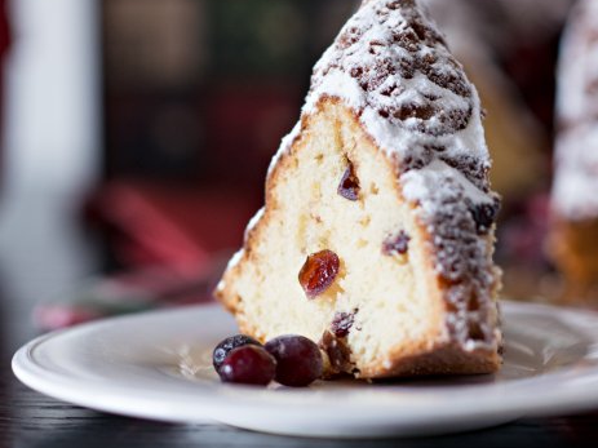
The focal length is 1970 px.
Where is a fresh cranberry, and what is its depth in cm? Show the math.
Location: (296, 359)
Edge pixels: (274, 338), (317, 378)
Size in pixels = √((317 - 274)² + (378 - 338)²) = 59 px
Physical size ≈ 1.5 cm
Depth = focal length × physical size / size in pixels = 1970 × 1.5 / 59 = 50.1 cm
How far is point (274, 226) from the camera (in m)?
0.537
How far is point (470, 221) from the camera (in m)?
0.491
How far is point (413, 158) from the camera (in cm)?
49.7
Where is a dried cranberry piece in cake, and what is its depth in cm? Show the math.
Location: (319, 273)
Edge pixels: (306, 296), (332, 252)
Size in pixels = √((332 - 306)² + (296 - 252)²) = 51 px
Physical size ≈ 1.3 cm
Depth = focal length × physical size / size in pixels = 1970 × 1.3 / 51 = 50.2 cm
